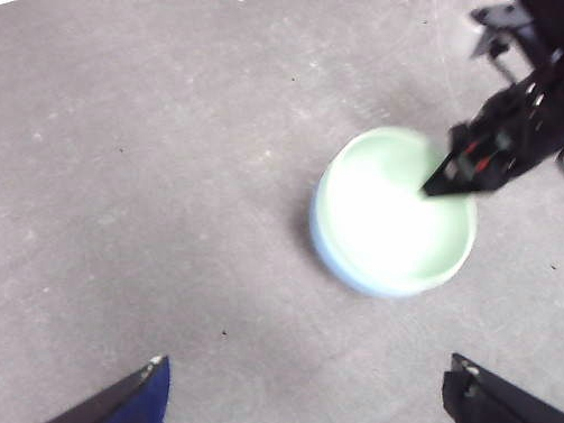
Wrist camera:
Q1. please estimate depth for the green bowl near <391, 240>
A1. 47.4 cm

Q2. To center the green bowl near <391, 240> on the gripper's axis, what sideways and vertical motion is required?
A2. 7.8 cm to the right, then 6.8 cm down

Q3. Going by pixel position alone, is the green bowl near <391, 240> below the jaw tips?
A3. no

